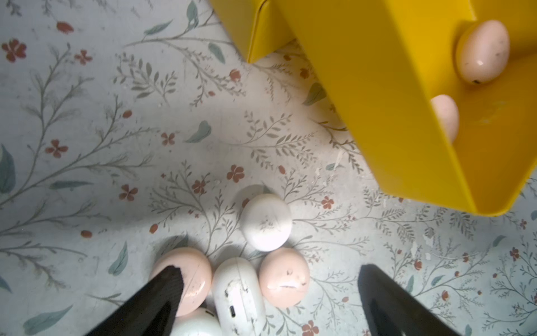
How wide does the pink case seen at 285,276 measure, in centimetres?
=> Approximately 4.8 centimetres.
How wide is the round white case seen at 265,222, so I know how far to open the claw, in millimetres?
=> It measures about 48 millimetres.
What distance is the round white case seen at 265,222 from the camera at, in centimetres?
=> 16.7 centimetres from the camera.
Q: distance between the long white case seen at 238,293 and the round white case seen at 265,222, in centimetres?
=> I get 5.8 centimetres.
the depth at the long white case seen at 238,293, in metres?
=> Depth: 0.156 metres.
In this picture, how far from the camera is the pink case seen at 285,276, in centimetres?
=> Depth: 16.9 centimetres.
